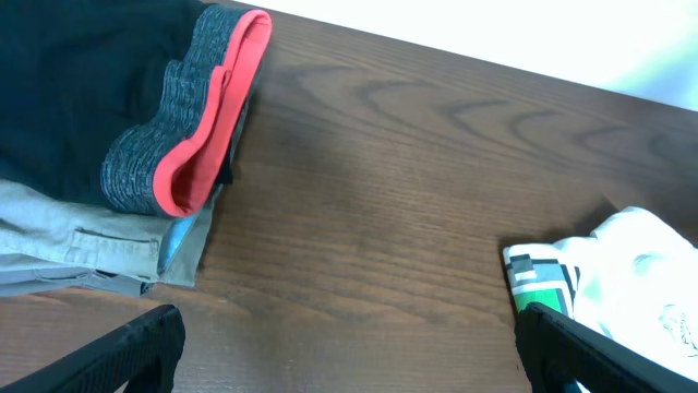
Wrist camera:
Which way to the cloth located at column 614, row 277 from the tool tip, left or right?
Relative to my fingers, the cloth located at column 614, row 277 is on my right.

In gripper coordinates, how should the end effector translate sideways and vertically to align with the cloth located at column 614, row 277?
To line the gripper up with the cloth located at column 614, row 277 in its own frame, it should move 10.5 inches to the right and 6.2 inches down.

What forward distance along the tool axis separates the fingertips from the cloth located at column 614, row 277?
The along-axis distance from the fingertips to the cloth located at column 614, row 277 works out to 8.4 inches.

